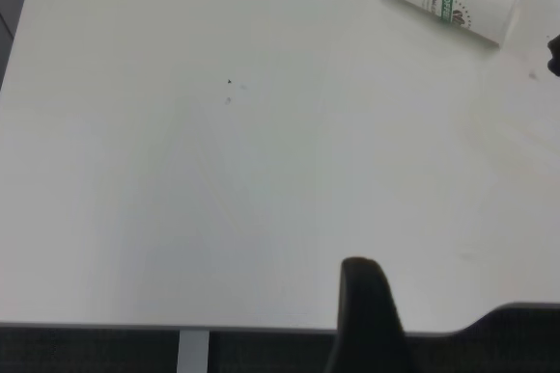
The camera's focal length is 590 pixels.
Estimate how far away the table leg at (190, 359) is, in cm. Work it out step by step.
Real size ≈ 6.0 cm
Edges: (178, 359), (208, 361)
Apparent size = √((208 - 178)² + (361 - 359)²) = 30 px
Distance = focal length × real size / apparent size = 590 × 6.0 / 30 = 118.0 cm
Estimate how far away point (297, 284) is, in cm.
48.3
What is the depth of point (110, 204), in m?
0.514
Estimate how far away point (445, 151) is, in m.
0.537
